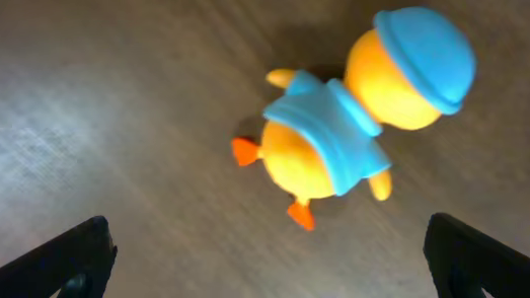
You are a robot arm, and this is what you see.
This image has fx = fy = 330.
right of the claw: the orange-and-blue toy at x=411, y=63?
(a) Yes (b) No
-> (a) Yes
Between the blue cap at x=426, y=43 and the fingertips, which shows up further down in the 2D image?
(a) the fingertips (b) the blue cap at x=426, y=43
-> (a) the fingertips
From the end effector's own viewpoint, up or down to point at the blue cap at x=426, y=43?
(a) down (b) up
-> (b) up
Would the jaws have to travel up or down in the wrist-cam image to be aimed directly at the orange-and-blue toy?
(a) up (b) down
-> (a) up
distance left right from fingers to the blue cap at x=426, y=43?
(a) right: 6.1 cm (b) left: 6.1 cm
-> (a) right: 6.1 cm
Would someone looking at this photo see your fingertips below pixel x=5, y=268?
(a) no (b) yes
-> (a) no
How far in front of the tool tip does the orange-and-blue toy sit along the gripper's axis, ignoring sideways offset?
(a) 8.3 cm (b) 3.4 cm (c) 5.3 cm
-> (c) 5.3 cm
